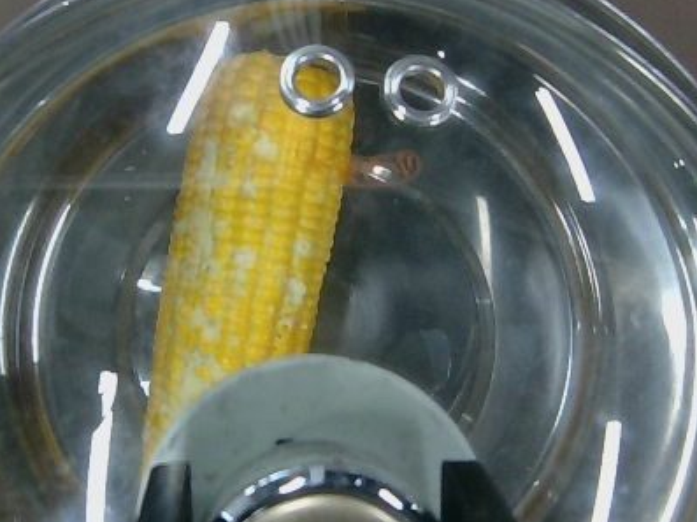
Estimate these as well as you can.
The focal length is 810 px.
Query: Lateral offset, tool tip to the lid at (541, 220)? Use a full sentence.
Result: Lining my fingers up with the lid at (541, 220) takes a sideways move of 76 mm right.
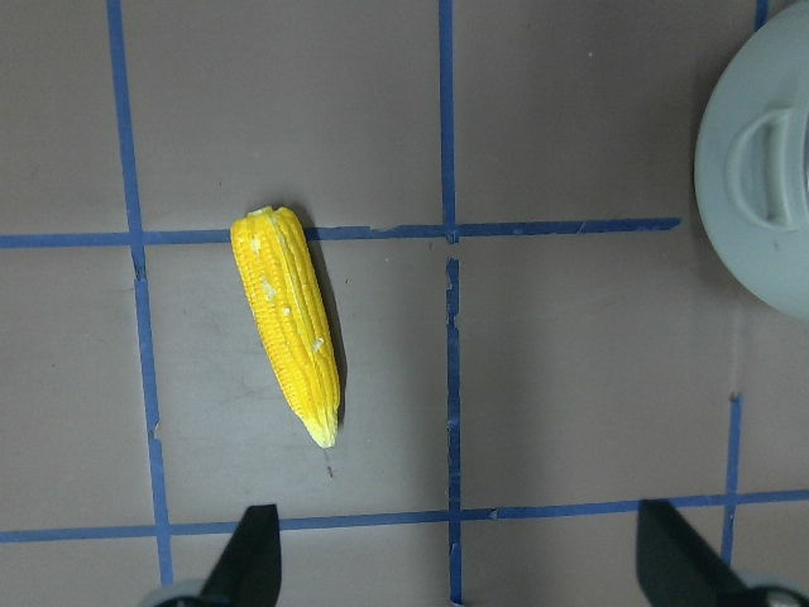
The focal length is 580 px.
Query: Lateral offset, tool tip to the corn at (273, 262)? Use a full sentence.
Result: Lining my fingers up with the corn at (273, 262) takes a sideways move of 105 mm left.
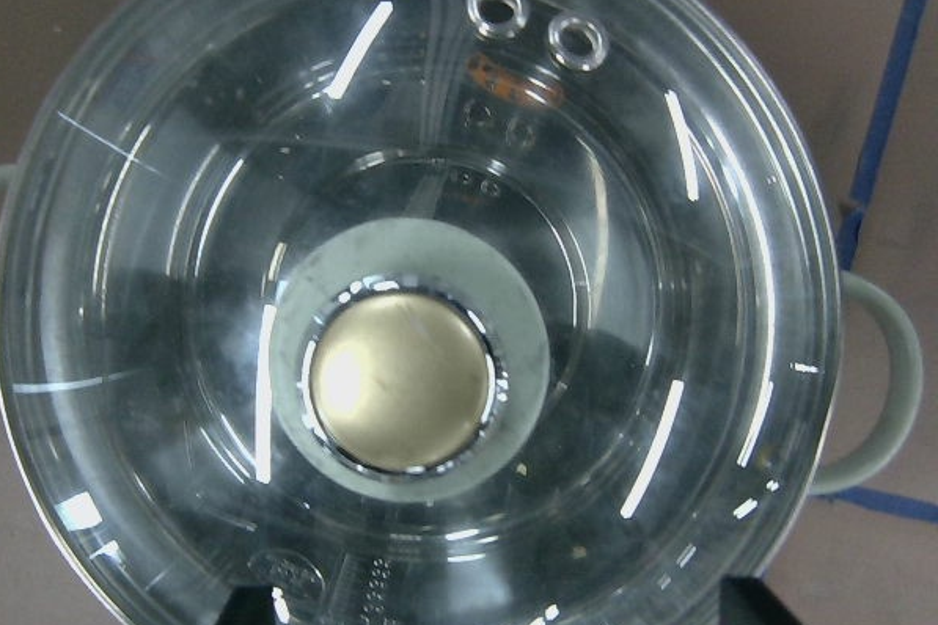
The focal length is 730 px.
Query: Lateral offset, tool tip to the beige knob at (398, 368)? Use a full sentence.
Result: Lining my fingers up with the beige knob at (398, 368) takes a sideways move of 20 mm left.
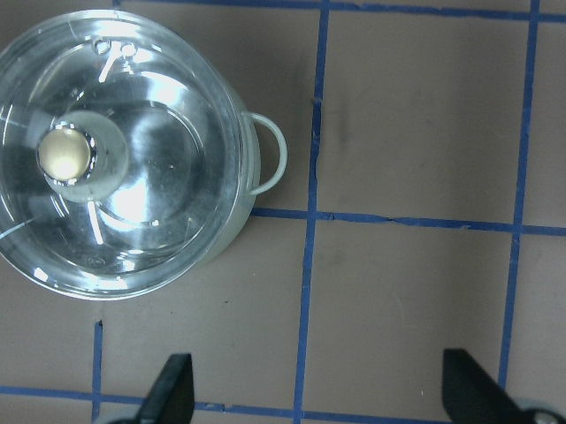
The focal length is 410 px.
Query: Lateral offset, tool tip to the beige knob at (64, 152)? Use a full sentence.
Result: Lining my fingers up with the beige knob at (64, 152) takes a sideways move of 168 mm left.
